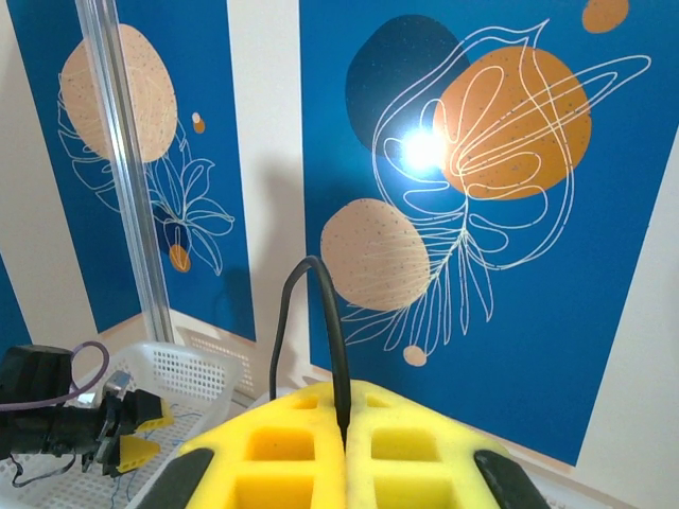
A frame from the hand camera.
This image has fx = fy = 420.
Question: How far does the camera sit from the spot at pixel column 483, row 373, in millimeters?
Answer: 559 millimeters.

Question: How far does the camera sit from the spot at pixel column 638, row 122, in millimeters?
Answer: 384 millimeters.

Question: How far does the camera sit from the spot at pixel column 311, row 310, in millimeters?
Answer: 689 millimeters.

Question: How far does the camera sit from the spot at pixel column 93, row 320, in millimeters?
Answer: 806 millimeters.

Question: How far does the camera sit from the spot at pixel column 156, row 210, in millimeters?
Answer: 820 millimeters.

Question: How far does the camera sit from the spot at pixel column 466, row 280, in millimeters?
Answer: 528 millimeters.

